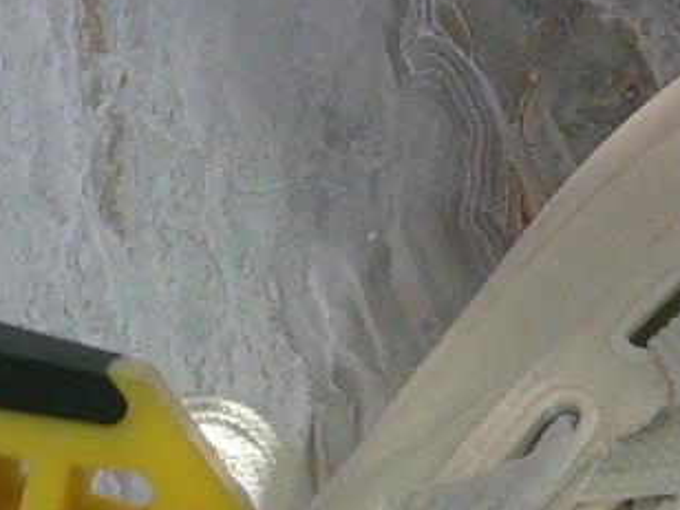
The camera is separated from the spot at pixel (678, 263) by 5.5 in.
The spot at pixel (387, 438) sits 6.3 in from the camera.
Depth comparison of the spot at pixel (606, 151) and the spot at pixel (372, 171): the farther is the spot at pixel (372, 171).
